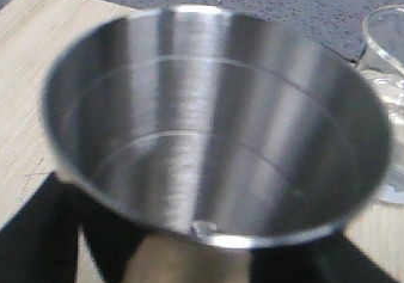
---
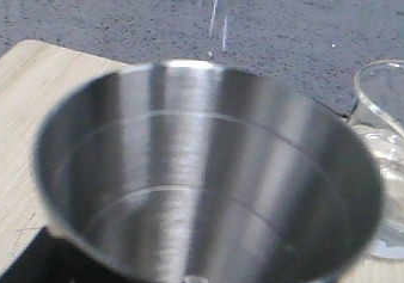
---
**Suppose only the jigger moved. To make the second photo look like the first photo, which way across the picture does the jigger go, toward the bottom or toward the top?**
Toward the top.

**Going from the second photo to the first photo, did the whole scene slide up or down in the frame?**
Up.

